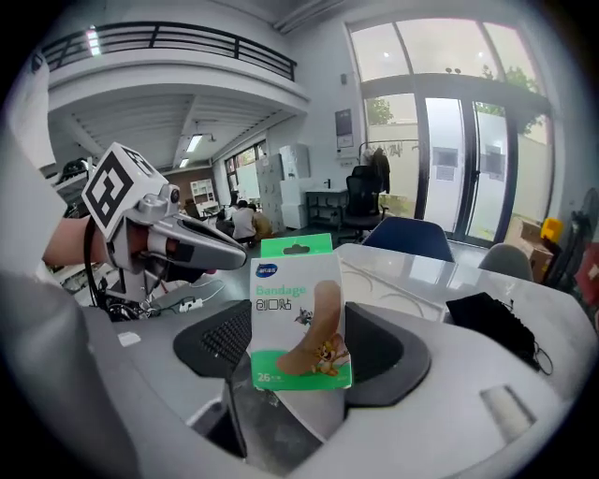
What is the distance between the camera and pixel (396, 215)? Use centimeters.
Around 220.8 centimeters.

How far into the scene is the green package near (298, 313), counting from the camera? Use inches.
Estimated at 3.4 inches.

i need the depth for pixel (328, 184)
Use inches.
Approximately 100.4 inches.

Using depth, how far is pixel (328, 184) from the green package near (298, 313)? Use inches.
I'd say 106.9 inches.

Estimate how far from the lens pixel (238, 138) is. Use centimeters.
Approximately 372.6 centimeters.

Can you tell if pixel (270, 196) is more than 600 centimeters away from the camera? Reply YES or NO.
NO

